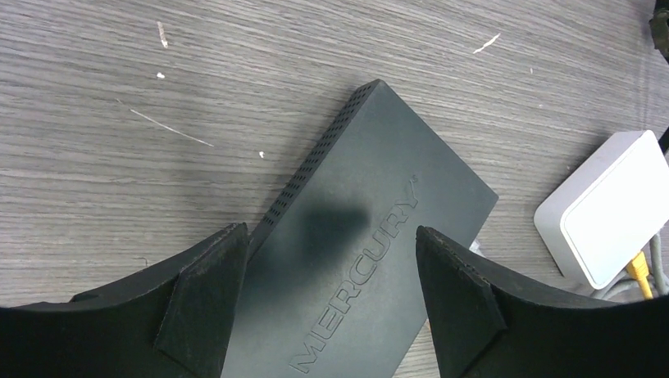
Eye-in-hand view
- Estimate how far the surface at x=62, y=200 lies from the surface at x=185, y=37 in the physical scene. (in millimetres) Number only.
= 86
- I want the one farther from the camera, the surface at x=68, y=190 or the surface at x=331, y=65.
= surface at x=331, y=65
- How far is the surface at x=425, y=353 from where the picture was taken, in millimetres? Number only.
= 220
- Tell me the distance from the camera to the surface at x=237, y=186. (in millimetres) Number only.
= 170
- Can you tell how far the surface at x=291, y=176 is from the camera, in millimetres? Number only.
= 180
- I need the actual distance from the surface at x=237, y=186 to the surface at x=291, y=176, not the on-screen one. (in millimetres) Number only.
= 27
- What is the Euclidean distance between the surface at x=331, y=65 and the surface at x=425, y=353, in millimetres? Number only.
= 181
